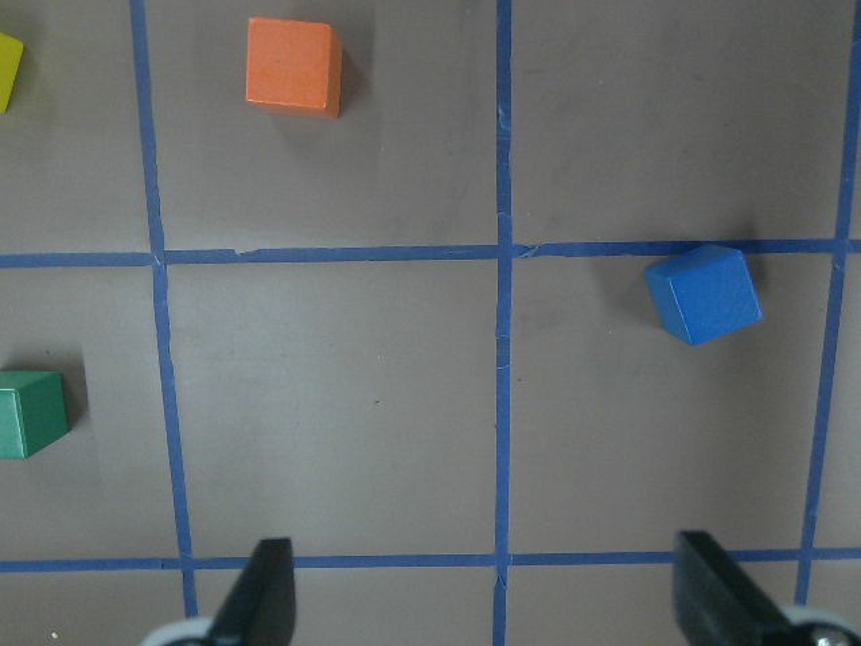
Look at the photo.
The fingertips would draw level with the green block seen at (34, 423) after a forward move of 26.3 centimeters.
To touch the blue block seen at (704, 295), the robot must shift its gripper 15.9 centimeters right, 5.4 centimeters up and 23.9 centimeters forward.
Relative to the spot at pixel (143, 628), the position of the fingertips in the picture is higher.
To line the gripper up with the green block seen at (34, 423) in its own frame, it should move 28.6 centimeters left and 3.5 centimeters down.
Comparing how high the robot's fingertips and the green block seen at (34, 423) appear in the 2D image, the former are lower.
